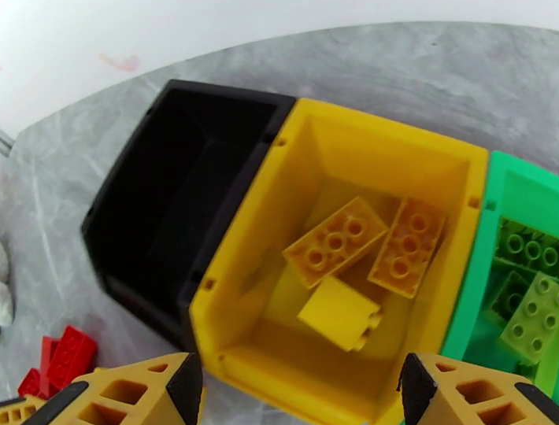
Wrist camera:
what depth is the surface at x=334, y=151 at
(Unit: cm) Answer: 22.0 cm.
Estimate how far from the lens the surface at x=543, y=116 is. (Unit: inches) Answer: 8.8 in.
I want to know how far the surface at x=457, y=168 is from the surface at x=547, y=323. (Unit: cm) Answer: 10.9 cm.
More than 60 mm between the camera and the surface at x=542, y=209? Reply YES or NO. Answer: YES.
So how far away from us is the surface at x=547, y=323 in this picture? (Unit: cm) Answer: 13.0 cm.
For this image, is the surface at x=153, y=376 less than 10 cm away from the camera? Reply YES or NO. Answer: YES.
